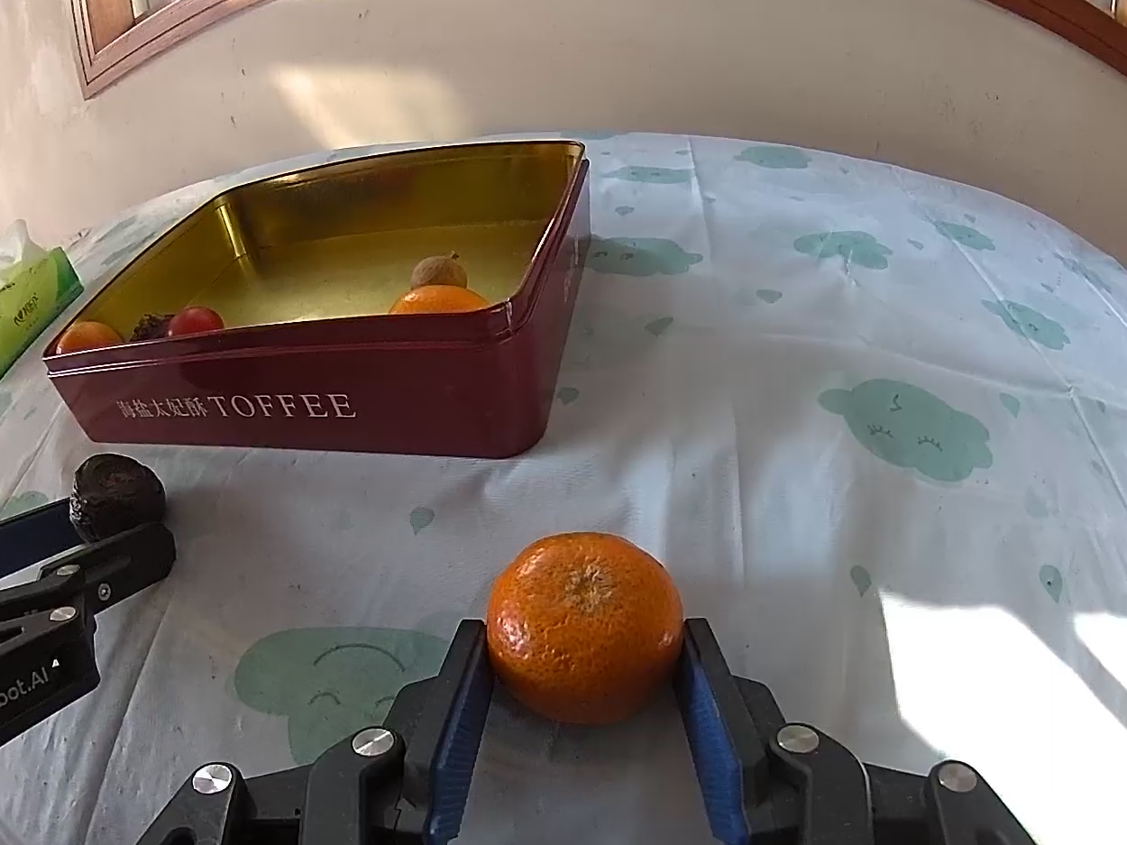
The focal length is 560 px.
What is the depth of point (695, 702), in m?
0.10
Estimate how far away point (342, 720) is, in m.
0.12
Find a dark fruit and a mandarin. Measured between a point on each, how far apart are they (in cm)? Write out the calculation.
Dark fruit: at (115, 494), depth ≈ 13.6 cm
Mandarin: at (586, 616), depth ≈ 10.1 cm
Gap in the image plane ≈ 15.6 cm
Depth gap = 13.6 - 10.1 = 3.5 cm
Total distance = √(gap in the image plane² + depth gap²) = √(15.6² + 3.5²) = 16.0 cm
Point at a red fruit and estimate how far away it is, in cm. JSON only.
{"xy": [196, 319], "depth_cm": 19.7}
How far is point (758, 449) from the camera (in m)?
0.17
